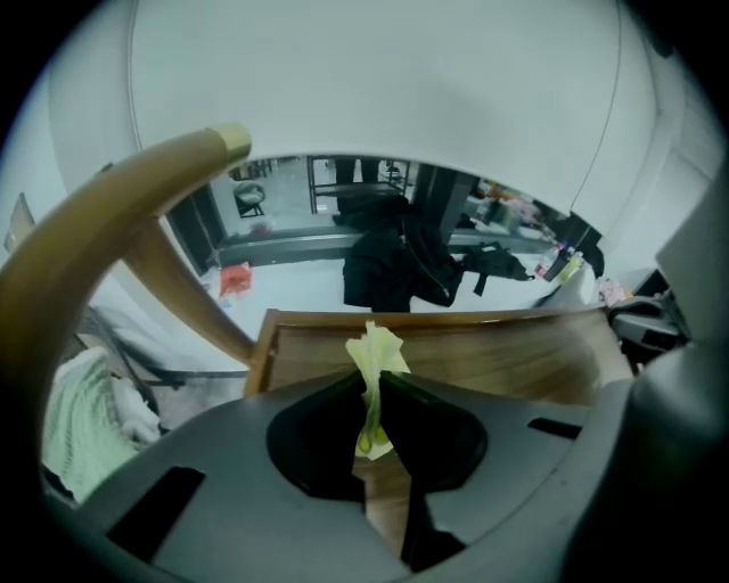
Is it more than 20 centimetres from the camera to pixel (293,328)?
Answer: Nope
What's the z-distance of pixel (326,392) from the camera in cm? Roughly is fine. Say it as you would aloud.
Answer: Seven centimetres
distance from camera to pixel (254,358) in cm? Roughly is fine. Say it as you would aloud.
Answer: Eleven centimetres
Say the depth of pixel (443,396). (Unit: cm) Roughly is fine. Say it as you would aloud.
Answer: Six centimetres
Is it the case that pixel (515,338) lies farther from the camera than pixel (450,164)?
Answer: Nope
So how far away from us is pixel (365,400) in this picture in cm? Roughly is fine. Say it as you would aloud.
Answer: Ten centimetres
